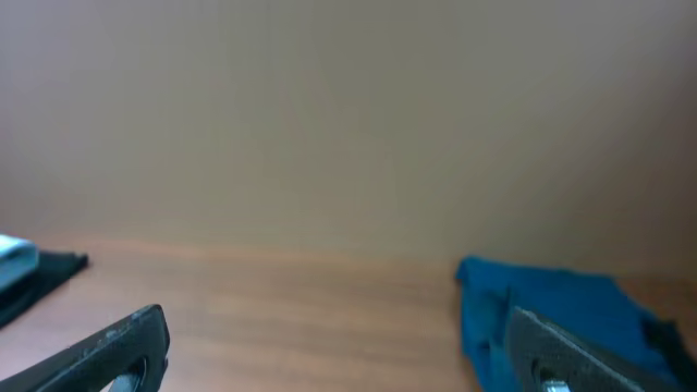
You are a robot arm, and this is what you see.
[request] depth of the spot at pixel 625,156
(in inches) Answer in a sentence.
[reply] It's roughly 20.9 inches from the lens.
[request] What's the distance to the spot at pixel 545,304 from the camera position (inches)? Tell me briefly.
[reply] Approximately 19.2 inches.
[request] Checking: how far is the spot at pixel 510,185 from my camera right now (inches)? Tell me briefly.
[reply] Around 22.6 inches.
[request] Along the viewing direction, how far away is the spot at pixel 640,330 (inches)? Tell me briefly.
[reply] Maybe 18.6 inches.
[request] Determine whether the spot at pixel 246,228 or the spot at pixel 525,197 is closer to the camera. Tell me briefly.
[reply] The spot at pixel 525,197.
